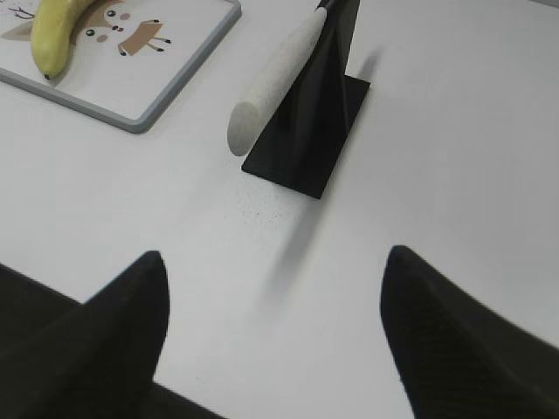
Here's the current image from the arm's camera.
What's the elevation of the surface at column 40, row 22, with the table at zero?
about 38 millimetres
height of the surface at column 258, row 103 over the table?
about 148 millimetres
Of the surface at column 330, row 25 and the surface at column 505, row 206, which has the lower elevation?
the surface at column 505, row 206
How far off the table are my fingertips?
about 206 millimetres
